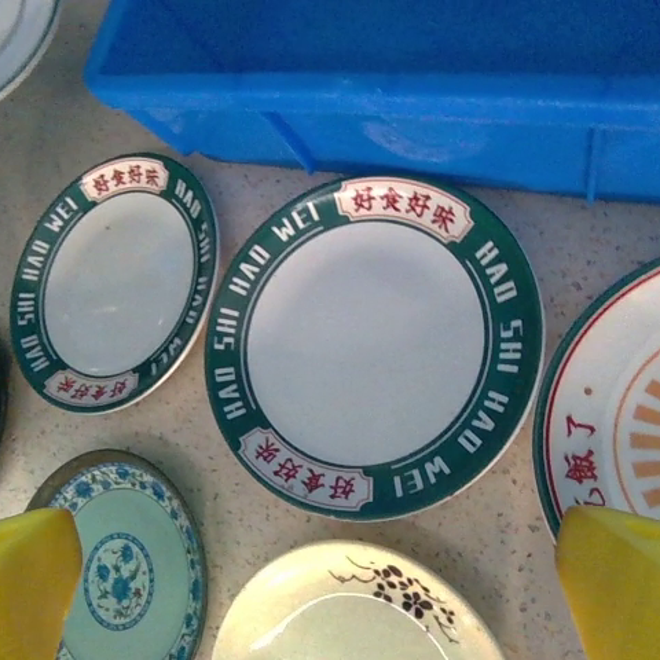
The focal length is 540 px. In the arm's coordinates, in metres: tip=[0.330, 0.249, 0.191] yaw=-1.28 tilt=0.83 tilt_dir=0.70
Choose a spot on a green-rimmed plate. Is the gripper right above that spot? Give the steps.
Green-rimmed plate: at (641, 429)
Spot straight below the gripper: (469, 506)
Gap right in the picture ≈ 0.074 m
Gap up in the picture ≈ 0.031 m
Picture right, in the arm's axes = (cos(yaw), sin(yaw)) = (cos(-1.28), sin(-1.28)) = (0.287, -0.958)
Picture up, in the arm's axes = (-sin(yaw), cos(yaw)) = (0.958, 0.287)
Move = gap right × picture right + gap up × picture up = 0.074 × (0.287, -0.958) + 0.031 × (0.958, 0.287) = (0.051, -0.062) m
Target = tip + move = (0.330, 0.249) + (0.051, -0.062) = (0.381, 0.187) m
Distance to move = √(0.051² + (-0.062)²) = 0.080 m
Lined up (within 0.02 m)? 0.080 ≥ 0.02, so no
